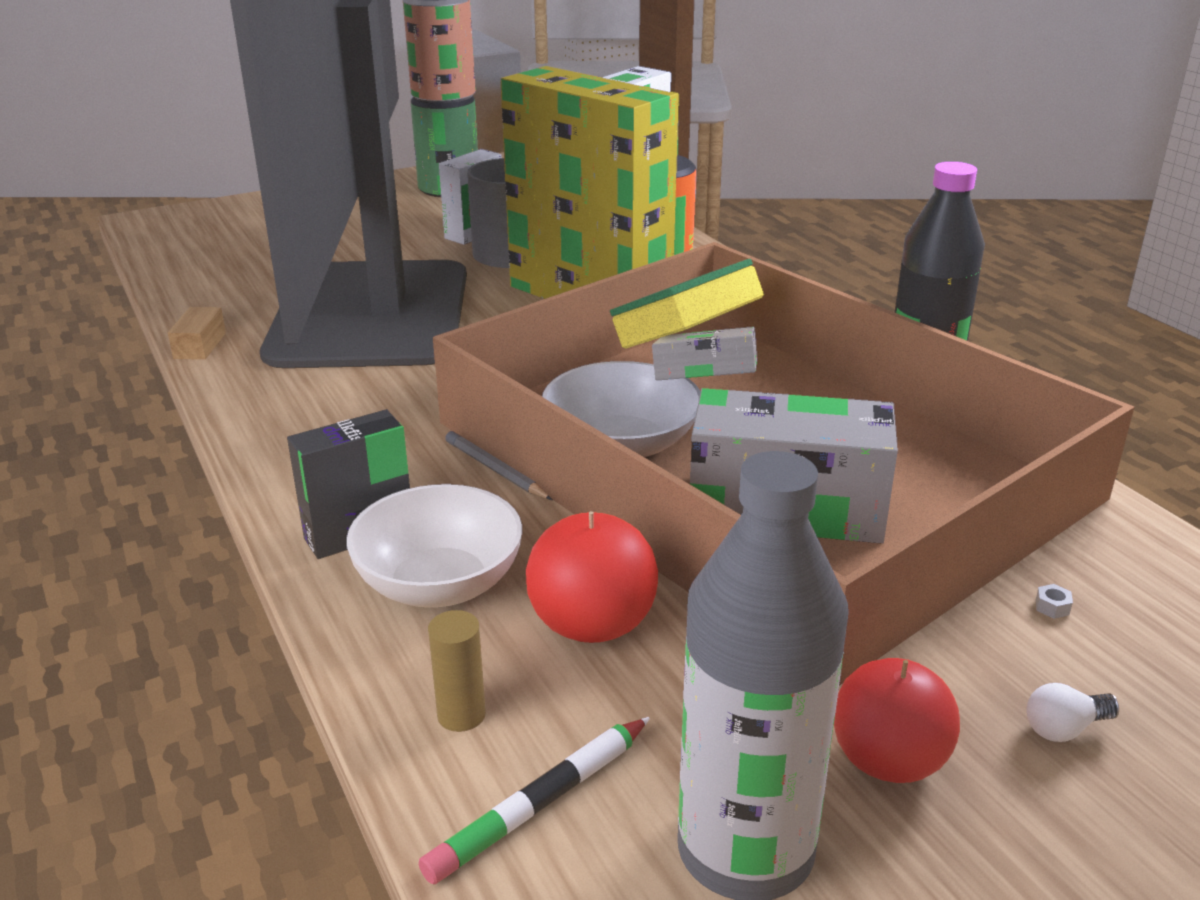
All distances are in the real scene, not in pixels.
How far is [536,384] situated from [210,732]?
0.824 metres

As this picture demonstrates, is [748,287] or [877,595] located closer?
[877,595]

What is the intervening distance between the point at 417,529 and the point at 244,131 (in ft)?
8.929

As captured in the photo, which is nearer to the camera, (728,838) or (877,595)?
(728,838)

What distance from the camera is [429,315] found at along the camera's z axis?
1.074m

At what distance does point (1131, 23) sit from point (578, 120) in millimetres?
2557

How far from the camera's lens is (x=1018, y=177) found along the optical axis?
3.215 m

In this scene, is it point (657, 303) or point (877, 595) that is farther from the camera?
point (657, 303)

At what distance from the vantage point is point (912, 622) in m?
0.696

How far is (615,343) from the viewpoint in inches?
39.84

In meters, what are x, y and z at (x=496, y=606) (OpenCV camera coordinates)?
(-0.064, 0.098, 0.729)

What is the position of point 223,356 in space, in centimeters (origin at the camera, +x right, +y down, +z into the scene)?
(-33.0, -8.2, 102.6)

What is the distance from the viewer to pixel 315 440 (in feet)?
2.438

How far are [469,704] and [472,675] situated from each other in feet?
0.063

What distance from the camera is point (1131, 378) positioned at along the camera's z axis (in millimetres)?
2338

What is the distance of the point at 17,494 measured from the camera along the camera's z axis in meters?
1.997

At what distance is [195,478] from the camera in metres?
2.038
